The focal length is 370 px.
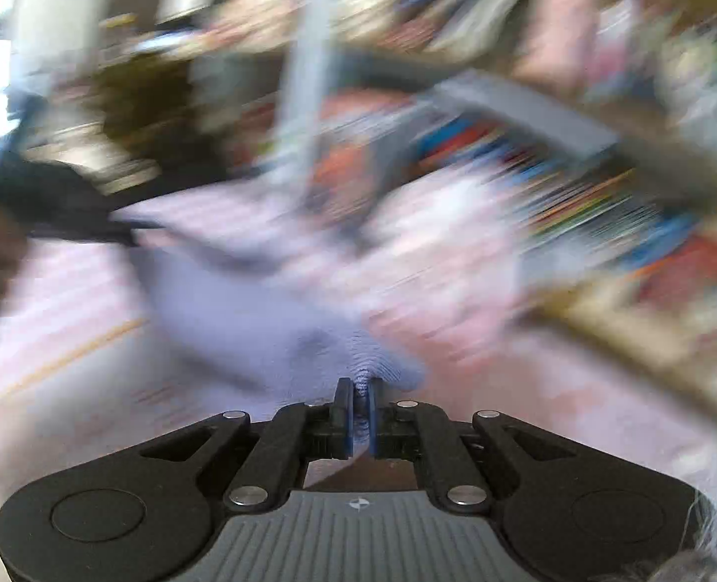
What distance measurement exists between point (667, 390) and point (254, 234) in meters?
0.69

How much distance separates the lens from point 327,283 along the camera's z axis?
0.48 meters

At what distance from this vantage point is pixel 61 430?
0.21m

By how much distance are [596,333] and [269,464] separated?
1.766 ft

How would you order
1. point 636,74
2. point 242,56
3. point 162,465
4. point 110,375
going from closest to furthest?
point 162,465 → point 110,375 → point 636,74 → point 242,56

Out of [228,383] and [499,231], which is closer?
[228,383]

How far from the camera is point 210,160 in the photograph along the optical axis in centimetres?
71.3

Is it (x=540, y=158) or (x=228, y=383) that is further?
(x=540, y=158)

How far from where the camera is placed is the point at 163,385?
274mm

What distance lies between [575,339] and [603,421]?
16.6 centimetres

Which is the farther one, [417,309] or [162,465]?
[417,309]

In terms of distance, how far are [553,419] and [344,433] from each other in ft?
1.08

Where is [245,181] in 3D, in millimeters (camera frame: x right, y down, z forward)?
(-257, -251, 796)

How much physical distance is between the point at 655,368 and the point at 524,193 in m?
0.34

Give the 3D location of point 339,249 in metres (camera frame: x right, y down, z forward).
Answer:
(-0.029, -0.064, 0.573)

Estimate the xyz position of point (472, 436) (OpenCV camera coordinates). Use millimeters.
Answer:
(27, 34, 81)

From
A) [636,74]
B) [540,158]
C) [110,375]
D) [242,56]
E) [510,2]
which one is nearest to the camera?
[110,375]

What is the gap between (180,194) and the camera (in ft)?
2.20

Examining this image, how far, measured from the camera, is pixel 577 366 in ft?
1.37

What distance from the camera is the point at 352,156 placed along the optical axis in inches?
21.97

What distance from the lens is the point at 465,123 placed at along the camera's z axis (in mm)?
546

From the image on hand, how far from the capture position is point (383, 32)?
0.50 meters

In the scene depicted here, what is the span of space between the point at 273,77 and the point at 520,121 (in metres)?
0.77
